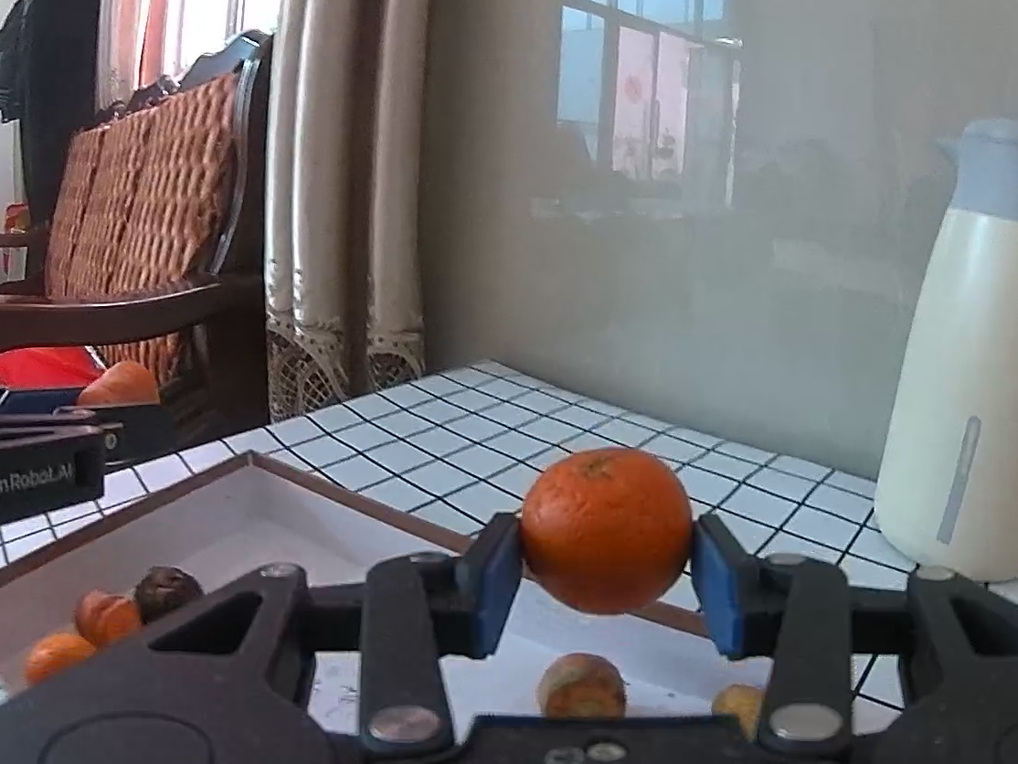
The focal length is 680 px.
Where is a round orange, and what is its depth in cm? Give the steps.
Position in the image: (606, 520)
Opposite edges: (521, 531), (691, 531)
Size in pixels = 691 - 521 = 170 px
Physical size ~ 3.5 cm
Depth = focal length * physical size / size in pixels = 680 * 3.5 / 170 = 14.0 cm
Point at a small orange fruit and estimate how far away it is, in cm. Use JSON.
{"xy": [129, 384], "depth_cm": 21.1}
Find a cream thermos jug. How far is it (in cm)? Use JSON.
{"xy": [1007, 338], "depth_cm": 33.8}
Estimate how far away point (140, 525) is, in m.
0.306
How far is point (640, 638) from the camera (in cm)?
28.5
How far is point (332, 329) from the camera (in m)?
0.714
